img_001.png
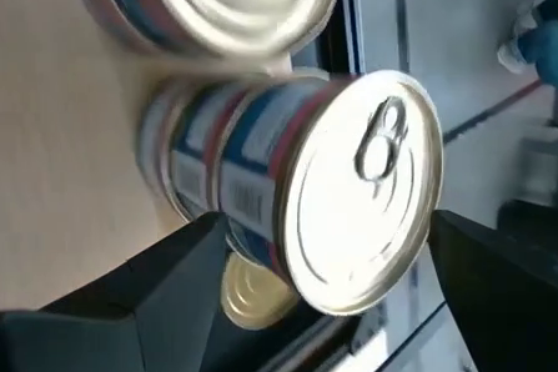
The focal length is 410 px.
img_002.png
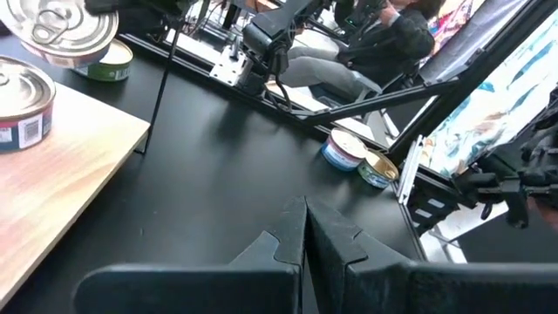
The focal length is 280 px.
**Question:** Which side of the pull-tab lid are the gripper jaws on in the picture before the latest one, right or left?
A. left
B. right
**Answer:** A

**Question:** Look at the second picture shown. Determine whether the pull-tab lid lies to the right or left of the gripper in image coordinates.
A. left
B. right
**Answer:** A

